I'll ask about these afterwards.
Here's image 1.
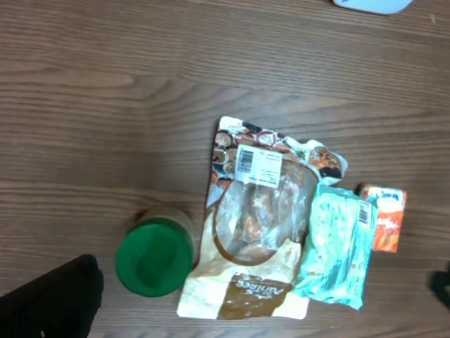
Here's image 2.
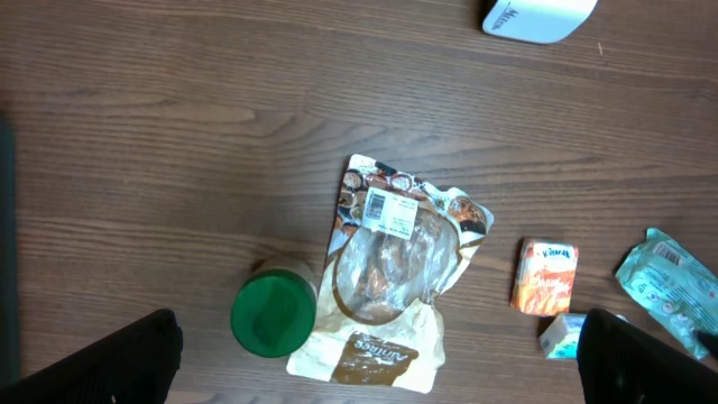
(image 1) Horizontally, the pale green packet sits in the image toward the right.
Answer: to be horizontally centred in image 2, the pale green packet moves left.
